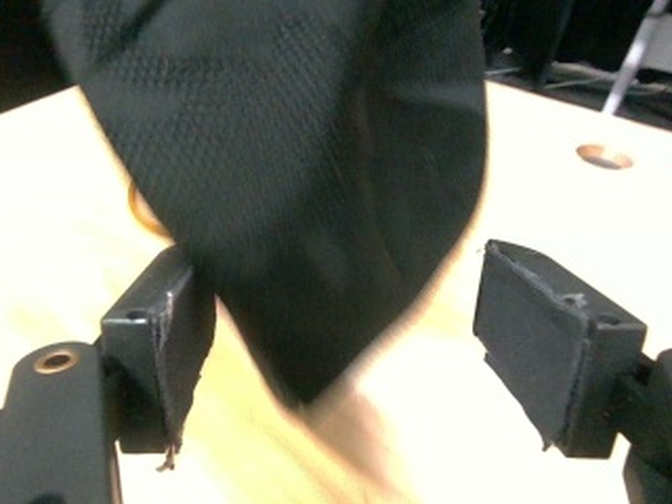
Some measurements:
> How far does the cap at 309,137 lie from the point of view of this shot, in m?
approximately 0.101 meters
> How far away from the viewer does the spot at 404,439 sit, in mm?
approximately 239 millimeters
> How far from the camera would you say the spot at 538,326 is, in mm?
approximately 83 millimeters
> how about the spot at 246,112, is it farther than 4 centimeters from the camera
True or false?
true
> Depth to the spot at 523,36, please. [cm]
approximately 183.3 centimeters
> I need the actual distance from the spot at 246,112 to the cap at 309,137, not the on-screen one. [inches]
approximately 0.6 inches
